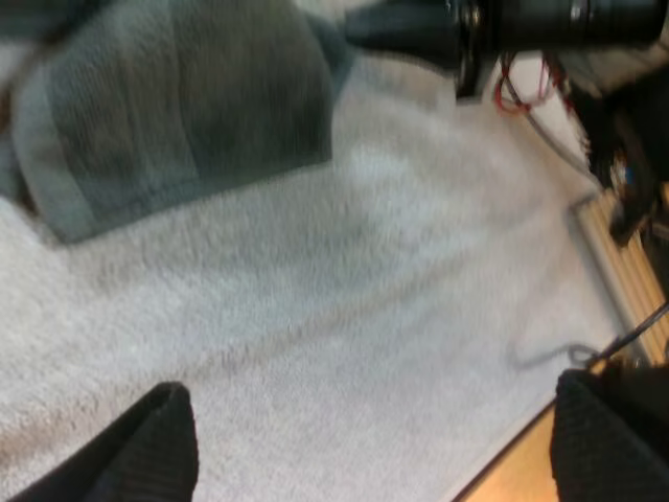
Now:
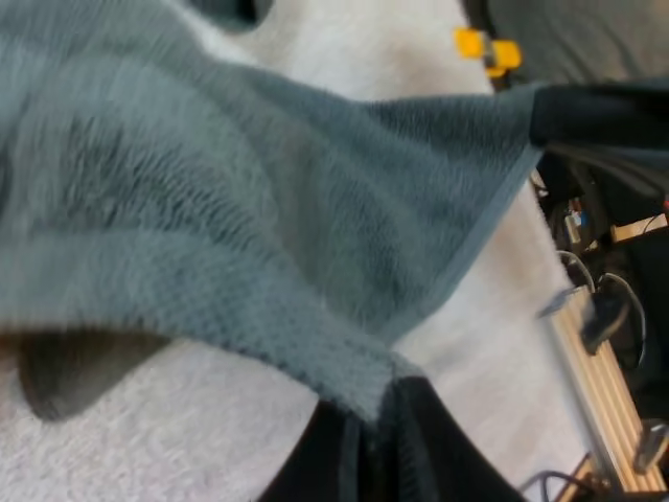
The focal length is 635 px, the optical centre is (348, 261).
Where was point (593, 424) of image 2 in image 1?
[621, 308]
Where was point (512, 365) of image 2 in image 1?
[541, 248]
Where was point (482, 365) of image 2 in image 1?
[510, 242]
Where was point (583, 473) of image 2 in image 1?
[615, 355]
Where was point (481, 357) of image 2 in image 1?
[509, 234]
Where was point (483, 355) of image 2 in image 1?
[511, 233]
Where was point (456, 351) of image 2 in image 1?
[484, 225]
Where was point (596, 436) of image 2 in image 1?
[624, 320]
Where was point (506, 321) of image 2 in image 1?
[535, 209]
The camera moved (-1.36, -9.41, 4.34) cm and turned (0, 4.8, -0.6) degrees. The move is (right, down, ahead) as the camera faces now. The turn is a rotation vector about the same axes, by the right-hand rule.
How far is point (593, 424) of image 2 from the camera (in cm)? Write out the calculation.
Match in image 1: (621, 308)
Lens distortion: small
Corrected for the turn = (621, 308) rotated by (0, -4.8, 0.6) degrees = (560, 309)
Disparity in y = 309 − 424 = -115 px
Pixels from centre = 309 − 261 = 48 px
Depth = (focal length × move down − pixels from centre × move ahead) ÷ disparity = (635 × (-9.41) − 48 × 4.34) ÷ (-115) = (-5975.35 − 208.32) ÷ (-115) = -6183.67 ÷ (-115) = 53.8 cm
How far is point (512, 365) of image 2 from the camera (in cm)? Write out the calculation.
Match in image 1: (541, 248)
Lens distortion: small
Corrected for the turn = (541, 248) rotated by (0, -4.8, 0.6) degrees = (484, 250)
Disparity in y = 250 − 365 = -115 px
Pixels from centre = 250 − 261 = -11 px
Depth = (focal length × move down − pixels from centre × move ahead) ÷ disparity = (635 × (-9.41) − (-11) × 4.34) ÷ (-115) = (-5975.35 − (-47.74)) ÷ (-115) = -5927.61 ÷ (-115) = 51.5 cm
